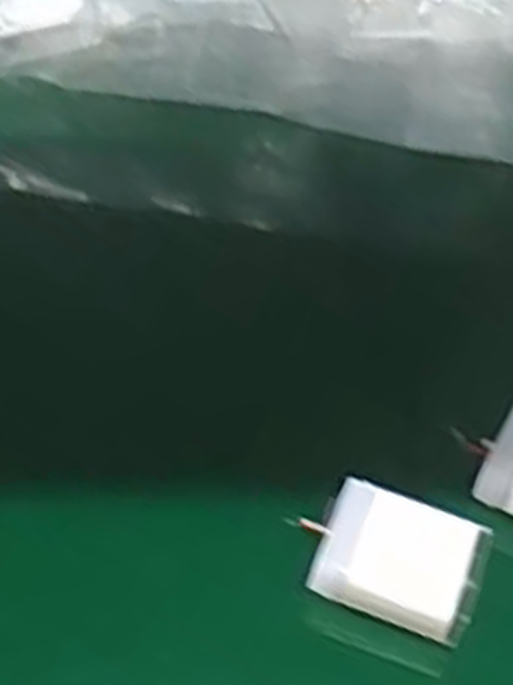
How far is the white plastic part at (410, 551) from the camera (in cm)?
37.5
